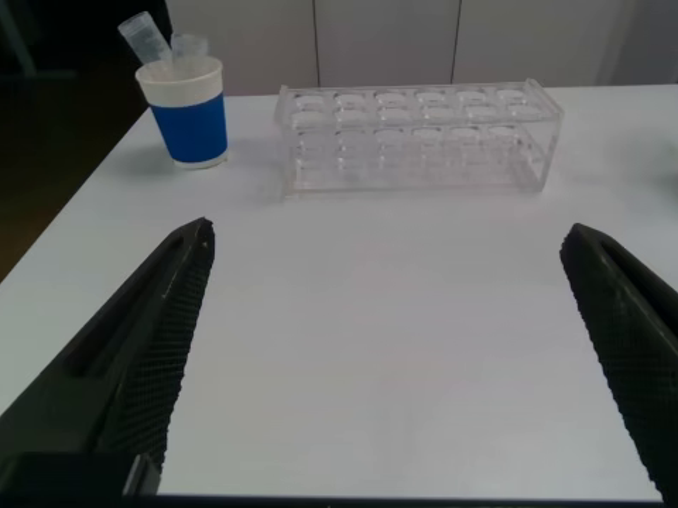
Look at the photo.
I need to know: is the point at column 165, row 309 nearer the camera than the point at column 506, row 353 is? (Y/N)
Y
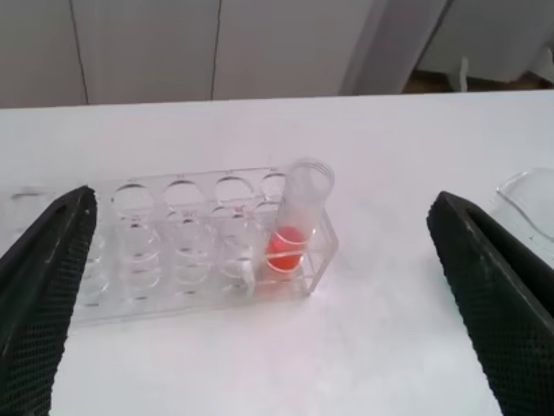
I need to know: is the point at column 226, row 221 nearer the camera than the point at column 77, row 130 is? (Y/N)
Y
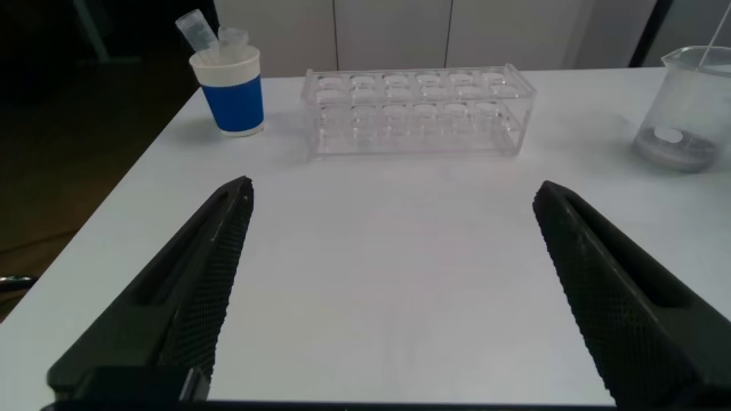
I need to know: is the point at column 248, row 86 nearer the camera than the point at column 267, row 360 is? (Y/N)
N
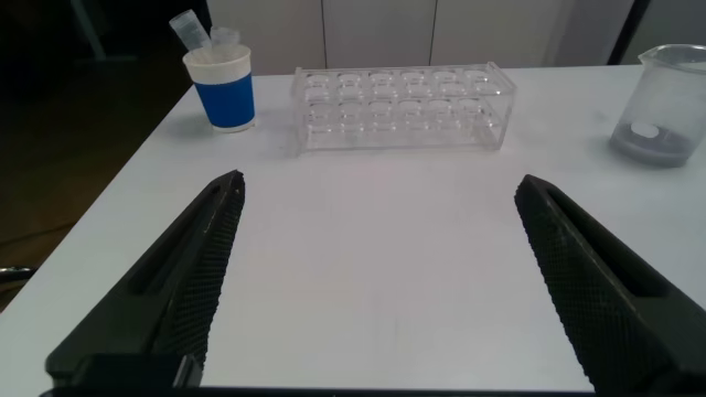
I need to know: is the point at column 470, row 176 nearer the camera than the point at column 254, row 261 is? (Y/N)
N
